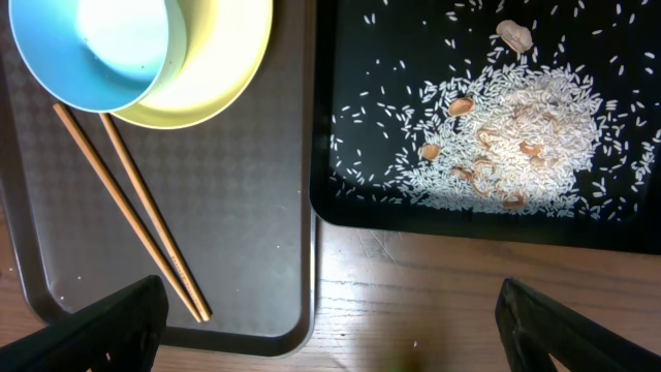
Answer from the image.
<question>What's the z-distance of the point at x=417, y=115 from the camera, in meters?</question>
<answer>0.265 m</answer>
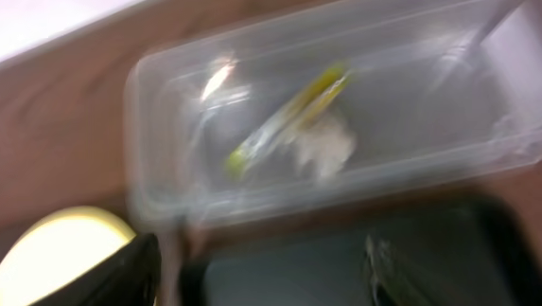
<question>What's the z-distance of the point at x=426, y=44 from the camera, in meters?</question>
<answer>0.292 m</answer>
